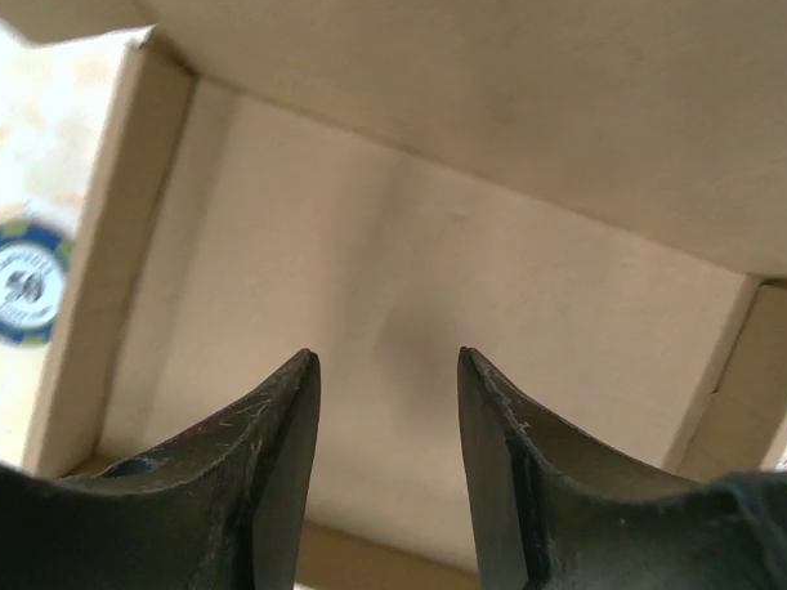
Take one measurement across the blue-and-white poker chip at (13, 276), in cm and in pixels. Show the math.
Real size ~ 4.0 cm
Edge pixels: (1, 338), (25, 219)
Apparent size = sqrt((25 - 1)**2 + (338 - 219)**2) = 121 px
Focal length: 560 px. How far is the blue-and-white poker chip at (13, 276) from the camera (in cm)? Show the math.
Distance = focal length * real size / apparent size = 560 * 4.0 / 121 = 18.5 cm
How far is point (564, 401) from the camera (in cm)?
18.6
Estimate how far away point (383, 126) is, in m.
0.158
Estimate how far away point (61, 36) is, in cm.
12.5
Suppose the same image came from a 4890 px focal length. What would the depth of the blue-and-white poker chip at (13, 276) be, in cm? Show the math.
Distance = focal length * real size / apparent size = 4890 * 4.0 / 121 = 161.7 cm
